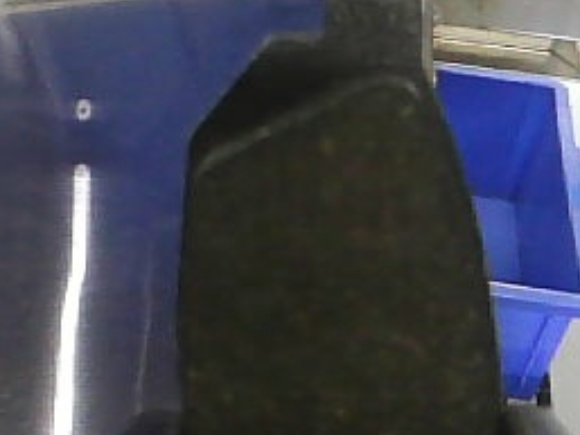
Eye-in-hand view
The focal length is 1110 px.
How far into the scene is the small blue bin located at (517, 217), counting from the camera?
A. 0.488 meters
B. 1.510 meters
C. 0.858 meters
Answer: B
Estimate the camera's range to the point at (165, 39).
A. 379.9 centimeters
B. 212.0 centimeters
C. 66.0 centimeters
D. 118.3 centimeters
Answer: C
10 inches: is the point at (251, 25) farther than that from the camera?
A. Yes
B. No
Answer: A
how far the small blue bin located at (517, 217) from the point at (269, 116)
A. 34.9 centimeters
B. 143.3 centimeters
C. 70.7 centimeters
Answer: B
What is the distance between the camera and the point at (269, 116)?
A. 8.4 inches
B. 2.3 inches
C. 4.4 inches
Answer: C
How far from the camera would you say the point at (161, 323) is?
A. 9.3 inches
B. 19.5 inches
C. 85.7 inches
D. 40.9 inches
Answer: B
